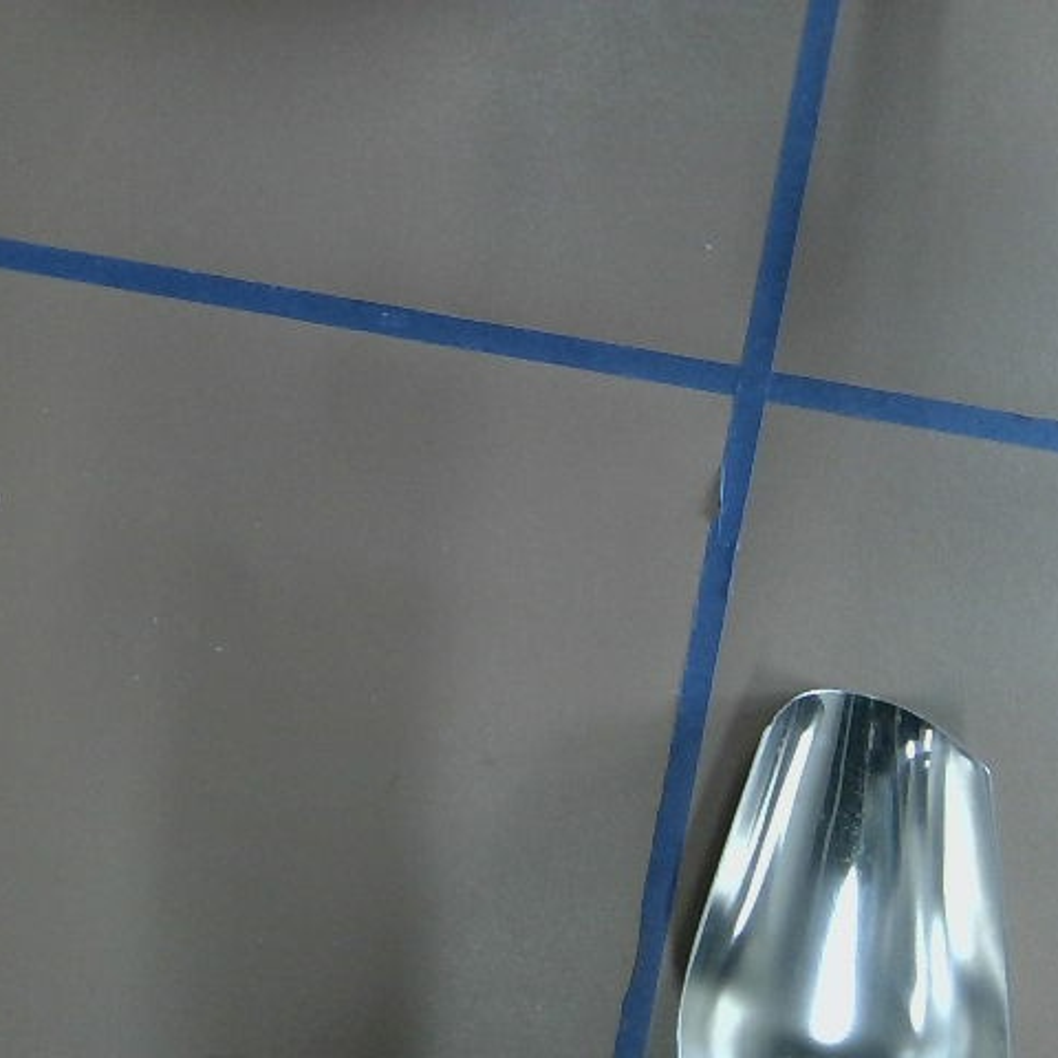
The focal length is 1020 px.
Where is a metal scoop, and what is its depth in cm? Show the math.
Pixel: (849, 942)
Opposite edges: (717, 873), (999, 873)
Size in pixels = 999 − 717 = 282 px
Physical size ≈ 8.7 cm
Depth = focal length × physical size ÷ size in pixels = 1020 × 8.7 ÷ 282 = 31.5 cm
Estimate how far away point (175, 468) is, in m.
0.340
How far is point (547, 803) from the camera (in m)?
0.337
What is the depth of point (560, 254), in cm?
33.6
